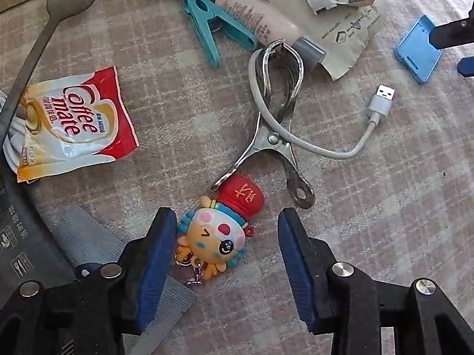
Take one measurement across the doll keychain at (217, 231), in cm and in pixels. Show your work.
Real size ≈ 6.1 cm
Endpoints: (176, 261), (264, 199)
Apparent size = sqrt((264 - 176)^2 + (261 - 199)^2) = 108 px
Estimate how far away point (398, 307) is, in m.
0.061
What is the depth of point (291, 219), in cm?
10.7
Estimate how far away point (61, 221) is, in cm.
15.2
